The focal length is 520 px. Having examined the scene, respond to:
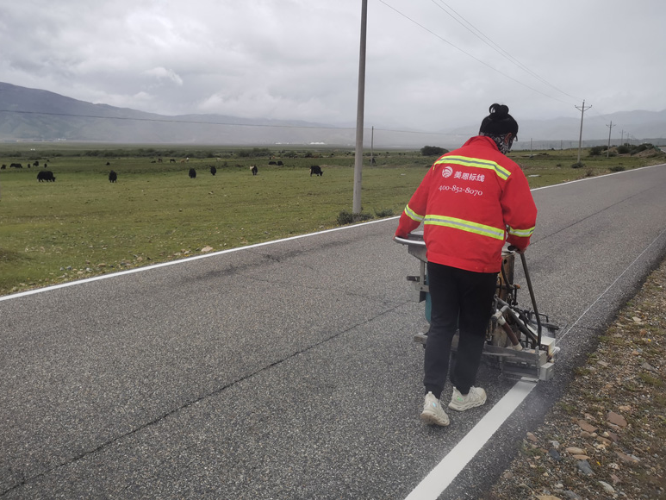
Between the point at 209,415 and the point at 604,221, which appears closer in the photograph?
the point at 209,415

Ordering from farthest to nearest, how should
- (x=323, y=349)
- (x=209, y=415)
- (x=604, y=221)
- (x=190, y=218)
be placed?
(x=190, y=218) → (x=604, y=221) → (x=323, y=349) → (x=209, y=415)

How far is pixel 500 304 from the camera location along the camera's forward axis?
408 centimetres

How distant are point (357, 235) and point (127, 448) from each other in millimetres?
7719

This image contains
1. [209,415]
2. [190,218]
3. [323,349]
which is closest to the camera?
[209,415]

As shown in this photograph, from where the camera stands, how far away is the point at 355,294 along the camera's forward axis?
6257mm

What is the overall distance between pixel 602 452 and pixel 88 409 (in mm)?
3418

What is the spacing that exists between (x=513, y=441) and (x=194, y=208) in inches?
825

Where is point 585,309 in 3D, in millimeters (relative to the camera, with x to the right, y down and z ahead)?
(2896, 677, 5910)

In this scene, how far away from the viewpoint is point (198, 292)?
6339mm

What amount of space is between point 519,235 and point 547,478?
1453mm

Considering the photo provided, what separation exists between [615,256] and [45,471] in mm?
8627

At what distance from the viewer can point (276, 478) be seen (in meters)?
2.87

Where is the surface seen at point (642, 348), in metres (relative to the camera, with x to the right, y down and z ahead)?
(2.93, 0.93, 4.87)

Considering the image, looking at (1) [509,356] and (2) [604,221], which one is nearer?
(1) [509,356]

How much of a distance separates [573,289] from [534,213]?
12.7 feet

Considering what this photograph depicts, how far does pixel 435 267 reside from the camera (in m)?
3.44

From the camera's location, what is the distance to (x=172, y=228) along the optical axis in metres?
16.7

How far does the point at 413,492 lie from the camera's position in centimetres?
279

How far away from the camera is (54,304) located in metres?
5.90

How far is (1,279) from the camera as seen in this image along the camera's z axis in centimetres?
859

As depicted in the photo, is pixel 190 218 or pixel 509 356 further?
pixel 190 218

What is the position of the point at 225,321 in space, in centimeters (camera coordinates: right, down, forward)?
(-111, 74, 531)
